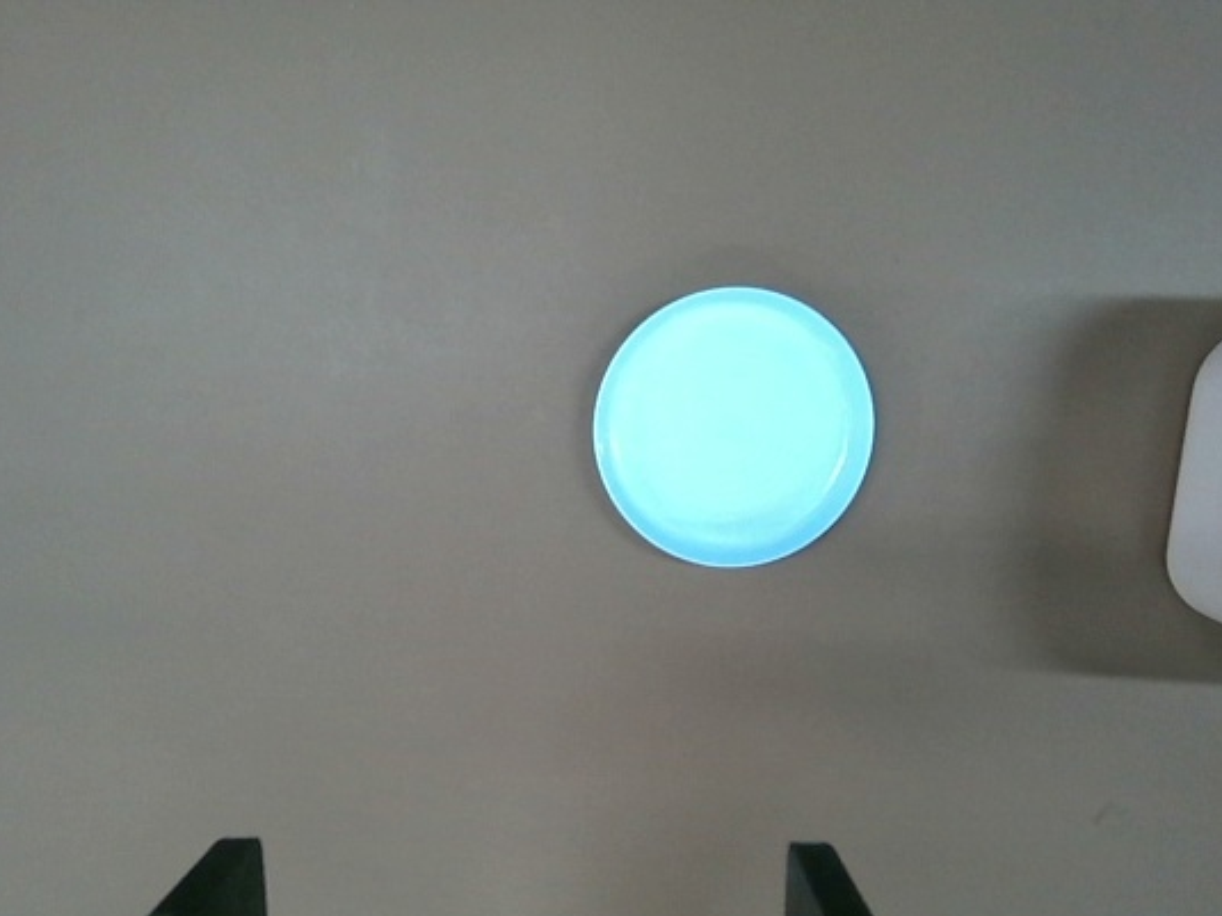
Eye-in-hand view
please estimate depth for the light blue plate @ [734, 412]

23.7 inches.

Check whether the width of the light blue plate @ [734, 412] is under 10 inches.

Yes.

